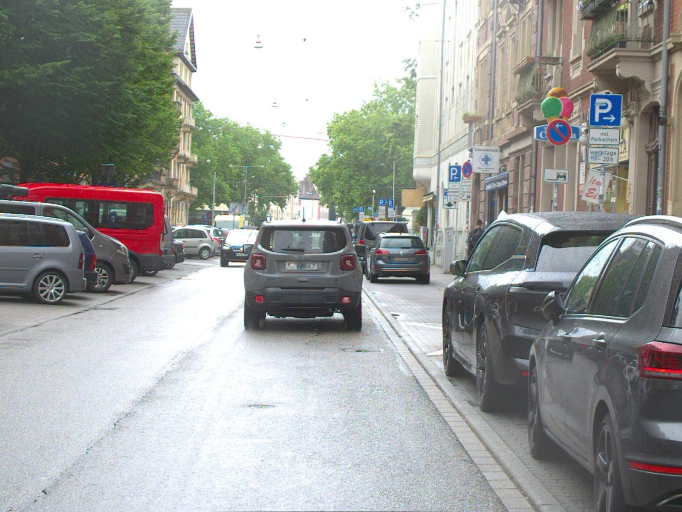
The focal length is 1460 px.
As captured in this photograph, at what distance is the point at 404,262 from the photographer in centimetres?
4176

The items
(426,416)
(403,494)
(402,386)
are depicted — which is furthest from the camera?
(402,386)

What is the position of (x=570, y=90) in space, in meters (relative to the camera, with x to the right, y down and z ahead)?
(4.64, -3.33, 29.58)

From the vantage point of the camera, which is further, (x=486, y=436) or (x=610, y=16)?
(x=610, y=16)

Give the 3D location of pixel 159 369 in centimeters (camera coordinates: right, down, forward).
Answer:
(-192, 119, 1543)

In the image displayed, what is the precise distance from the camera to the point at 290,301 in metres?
21.1

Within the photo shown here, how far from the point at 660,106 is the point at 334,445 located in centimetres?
1577

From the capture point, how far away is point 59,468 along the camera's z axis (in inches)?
365

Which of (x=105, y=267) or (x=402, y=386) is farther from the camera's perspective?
(x=105, y=267)

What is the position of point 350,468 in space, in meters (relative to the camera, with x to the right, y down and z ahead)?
(0.06, 1.34, 9.34)

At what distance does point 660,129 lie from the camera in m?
25.1

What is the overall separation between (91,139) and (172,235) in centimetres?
997

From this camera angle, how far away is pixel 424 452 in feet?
32.8

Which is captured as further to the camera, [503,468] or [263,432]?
[263,432]

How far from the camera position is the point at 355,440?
34.8 feet

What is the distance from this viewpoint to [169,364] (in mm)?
15923

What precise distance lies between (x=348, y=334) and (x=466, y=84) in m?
41.0

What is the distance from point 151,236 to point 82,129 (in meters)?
9.49

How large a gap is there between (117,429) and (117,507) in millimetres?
2966

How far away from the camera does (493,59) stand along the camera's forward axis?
4972 centimetres

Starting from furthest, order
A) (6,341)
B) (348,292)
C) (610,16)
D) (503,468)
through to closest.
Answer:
1. (610,16)
2. (348,292)
3. (6,341)
4. (503,468)

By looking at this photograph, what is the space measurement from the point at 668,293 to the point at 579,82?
2649cm

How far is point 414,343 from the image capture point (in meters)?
19.9
